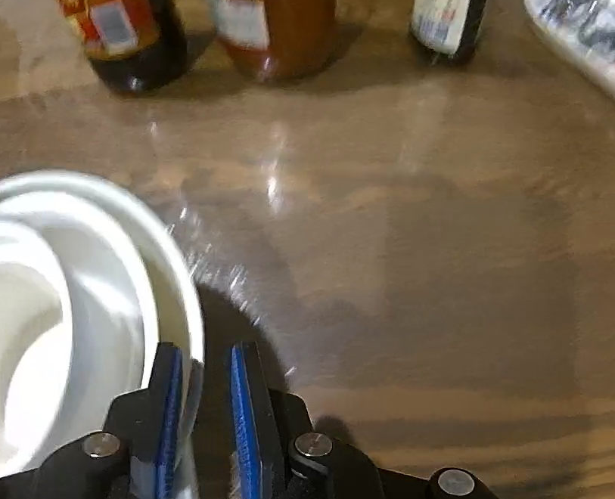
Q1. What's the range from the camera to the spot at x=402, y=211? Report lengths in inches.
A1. Roughly 8.8 in

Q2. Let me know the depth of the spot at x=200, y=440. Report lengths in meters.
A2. Roughly 0.179 m

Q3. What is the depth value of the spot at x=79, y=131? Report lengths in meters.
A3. Roughly 0.252 m

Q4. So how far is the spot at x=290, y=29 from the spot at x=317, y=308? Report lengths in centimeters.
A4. Roughly 14.0 cm

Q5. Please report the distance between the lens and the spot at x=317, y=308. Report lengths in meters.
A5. Roughly 0.203 m

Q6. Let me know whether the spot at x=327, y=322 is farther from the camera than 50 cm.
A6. No

